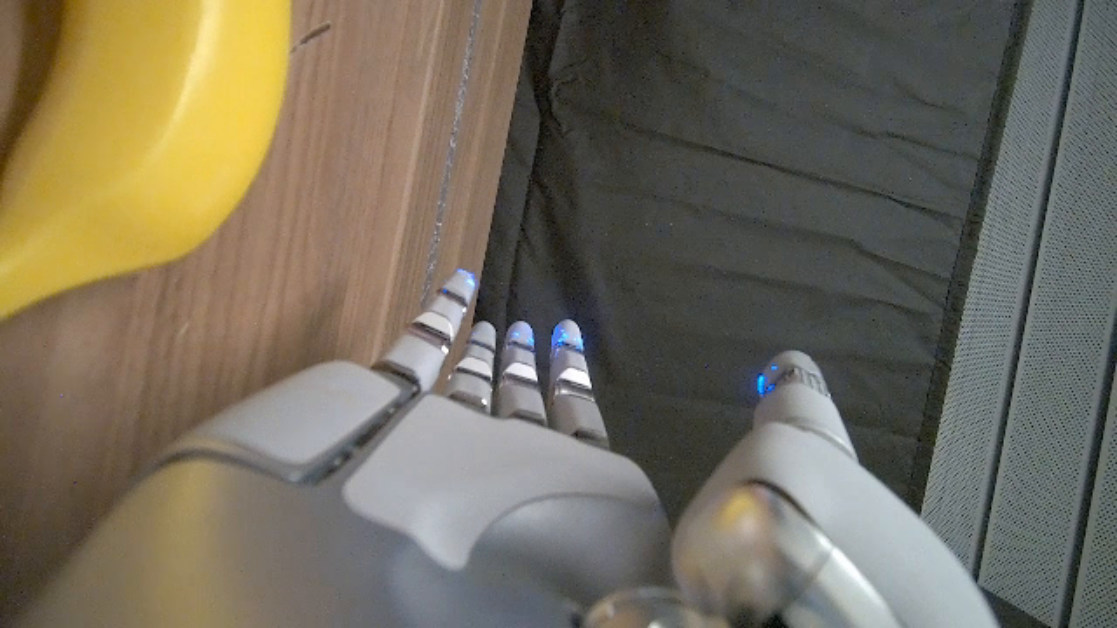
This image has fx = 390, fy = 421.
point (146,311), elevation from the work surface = 0.0 cm.
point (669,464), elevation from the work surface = 35.1 cm.
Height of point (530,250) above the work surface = 6.5 cm.
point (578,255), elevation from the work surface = 14.1 cm.
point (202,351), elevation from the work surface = 0.0 cm.
